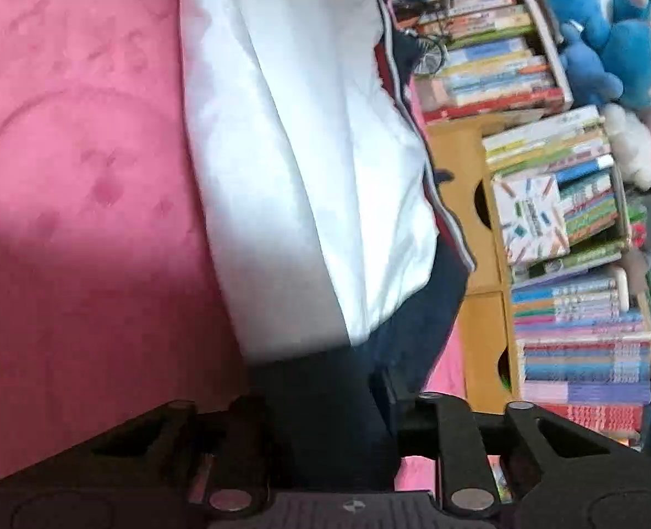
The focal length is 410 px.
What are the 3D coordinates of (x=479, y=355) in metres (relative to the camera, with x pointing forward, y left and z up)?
(0.545, -0.216, -0.127)

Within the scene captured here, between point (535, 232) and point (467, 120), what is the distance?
0.611 feet

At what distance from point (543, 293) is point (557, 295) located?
21 mm

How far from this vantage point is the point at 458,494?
5.5cm

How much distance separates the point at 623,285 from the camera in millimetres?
484

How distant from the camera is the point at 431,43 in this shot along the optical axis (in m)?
0.576

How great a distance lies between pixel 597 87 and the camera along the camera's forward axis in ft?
1.630

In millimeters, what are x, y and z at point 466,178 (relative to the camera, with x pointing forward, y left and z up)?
(544, -195, 122)

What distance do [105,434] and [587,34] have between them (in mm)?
743

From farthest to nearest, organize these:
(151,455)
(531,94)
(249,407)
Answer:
(531,94) > (249,407) > (151,455)

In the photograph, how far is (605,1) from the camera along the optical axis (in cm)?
45.7

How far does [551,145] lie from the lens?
1.819 ft

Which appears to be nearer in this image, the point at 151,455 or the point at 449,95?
the point at 151,455

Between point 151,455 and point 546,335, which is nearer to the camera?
point 151,455

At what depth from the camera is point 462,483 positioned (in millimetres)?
58

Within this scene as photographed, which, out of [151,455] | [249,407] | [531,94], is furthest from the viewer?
[531,94]

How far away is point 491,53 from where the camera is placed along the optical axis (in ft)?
1.830

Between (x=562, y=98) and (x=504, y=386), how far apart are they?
1.415 ft

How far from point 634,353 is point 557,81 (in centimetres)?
42.9

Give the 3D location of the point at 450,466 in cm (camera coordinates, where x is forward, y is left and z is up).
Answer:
(6.3, -2.1, -3.5)

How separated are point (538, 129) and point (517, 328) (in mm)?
311

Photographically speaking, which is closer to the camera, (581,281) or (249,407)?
(249,407)

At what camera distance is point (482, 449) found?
6.8 centimetres
